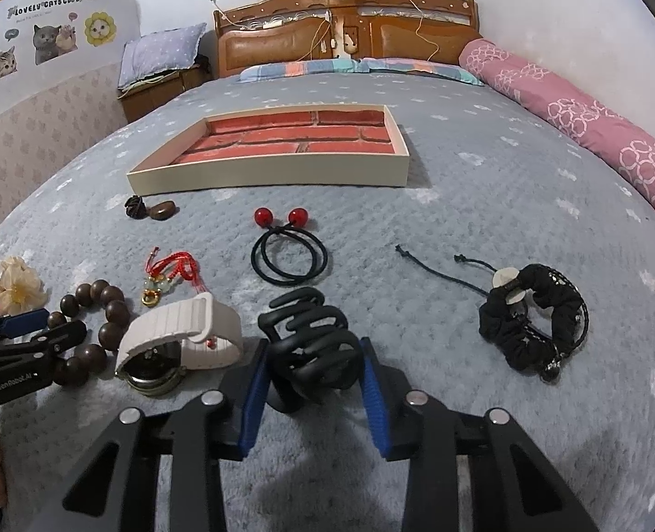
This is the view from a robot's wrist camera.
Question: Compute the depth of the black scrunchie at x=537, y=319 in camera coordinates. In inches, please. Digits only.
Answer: 5.7

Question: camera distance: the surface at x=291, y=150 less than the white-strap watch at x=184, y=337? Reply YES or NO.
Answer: NO

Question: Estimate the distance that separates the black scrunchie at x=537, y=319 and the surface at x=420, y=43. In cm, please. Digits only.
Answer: 185.4

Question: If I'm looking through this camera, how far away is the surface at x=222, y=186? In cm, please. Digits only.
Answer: 28.4

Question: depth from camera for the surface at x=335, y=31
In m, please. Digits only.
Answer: 1.321

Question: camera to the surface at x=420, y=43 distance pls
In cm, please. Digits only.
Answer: 127.0

